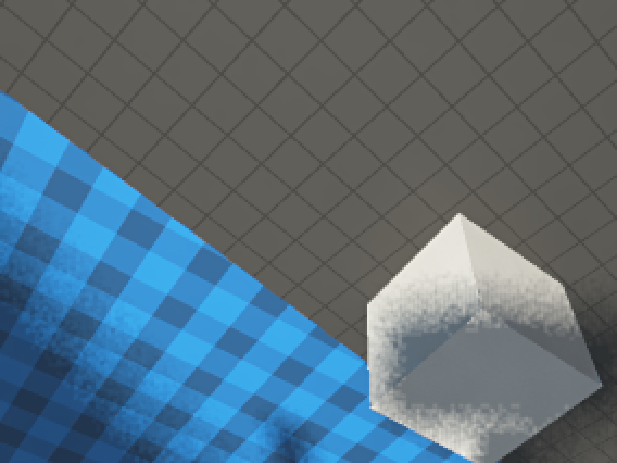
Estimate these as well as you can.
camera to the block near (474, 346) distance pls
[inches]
5.8in.
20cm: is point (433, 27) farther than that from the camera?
No.
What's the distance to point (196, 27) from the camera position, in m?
0.152m.
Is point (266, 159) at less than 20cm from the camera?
Yes.
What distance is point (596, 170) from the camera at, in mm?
165mm.
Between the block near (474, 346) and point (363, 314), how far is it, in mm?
50mm.
